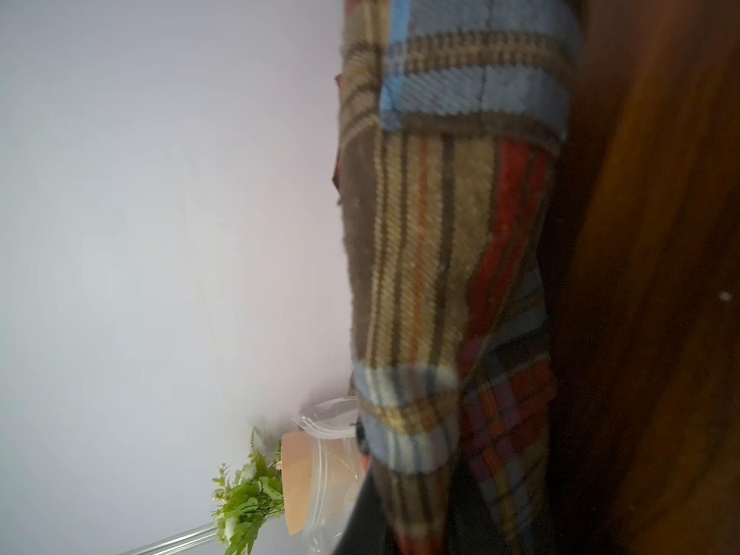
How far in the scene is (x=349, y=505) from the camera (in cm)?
7.0

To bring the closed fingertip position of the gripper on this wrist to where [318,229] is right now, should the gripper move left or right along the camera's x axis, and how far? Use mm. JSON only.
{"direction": "left", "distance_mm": 104}

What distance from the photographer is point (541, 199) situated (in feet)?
0.192

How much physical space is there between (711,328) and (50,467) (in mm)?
1020

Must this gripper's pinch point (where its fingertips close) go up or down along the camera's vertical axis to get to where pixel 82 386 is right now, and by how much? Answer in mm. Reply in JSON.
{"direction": "down", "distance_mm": 139}

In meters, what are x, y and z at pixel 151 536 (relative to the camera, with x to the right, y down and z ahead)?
(-0.570, 0.632, 0.857)

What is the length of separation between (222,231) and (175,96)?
190 millimetres

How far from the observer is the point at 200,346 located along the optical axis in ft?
2.100

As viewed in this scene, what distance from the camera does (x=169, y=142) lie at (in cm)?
47.4

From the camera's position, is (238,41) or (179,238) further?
(179,238)

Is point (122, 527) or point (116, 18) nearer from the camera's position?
point (116, 18)

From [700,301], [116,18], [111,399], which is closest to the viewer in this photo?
[700,301]

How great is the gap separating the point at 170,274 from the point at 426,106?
0.620m

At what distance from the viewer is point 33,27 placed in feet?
1.295

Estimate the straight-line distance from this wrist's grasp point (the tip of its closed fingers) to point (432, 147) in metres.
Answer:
0.082

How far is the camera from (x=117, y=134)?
458 mm

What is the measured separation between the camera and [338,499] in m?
0.072

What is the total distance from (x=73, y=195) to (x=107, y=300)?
168 mm

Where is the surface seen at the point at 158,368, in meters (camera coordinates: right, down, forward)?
(-0.413, 0.167, 0.641)

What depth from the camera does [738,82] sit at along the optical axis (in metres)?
0.071

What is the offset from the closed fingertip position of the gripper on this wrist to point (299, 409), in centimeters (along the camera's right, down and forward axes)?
(-18.4, 25.3, 69.0)

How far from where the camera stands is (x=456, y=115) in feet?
0.175

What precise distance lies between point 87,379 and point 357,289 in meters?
0.782

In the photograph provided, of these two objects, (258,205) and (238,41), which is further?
(258,205)

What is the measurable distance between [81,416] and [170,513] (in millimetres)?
369

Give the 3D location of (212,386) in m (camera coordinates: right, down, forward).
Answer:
(-0.334, 0.219, 0.693)

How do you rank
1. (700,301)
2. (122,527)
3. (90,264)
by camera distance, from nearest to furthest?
(700,301), (90,264), (122,527)
